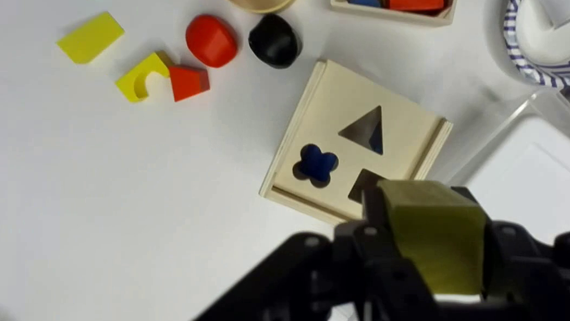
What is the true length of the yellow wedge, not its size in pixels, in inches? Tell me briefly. About 2.6 inches.
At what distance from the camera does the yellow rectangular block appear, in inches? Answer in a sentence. The yellow rectangular block sits about 5.2 inches away.
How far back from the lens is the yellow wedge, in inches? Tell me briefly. Roughly 17.9 inches from the viewpoint.
